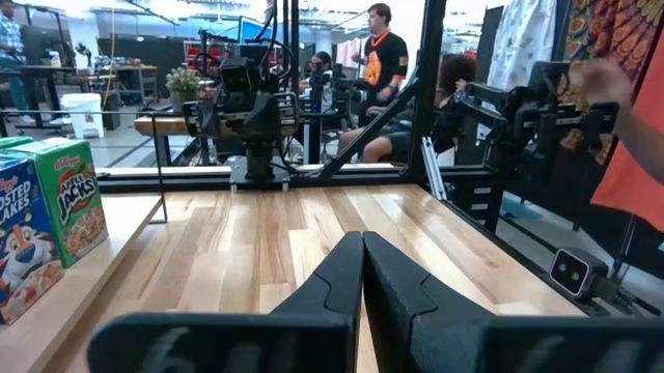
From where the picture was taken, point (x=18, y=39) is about 4.20m away.
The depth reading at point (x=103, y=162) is 3.80m.
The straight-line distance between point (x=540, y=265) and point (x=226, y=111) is 0.52m.
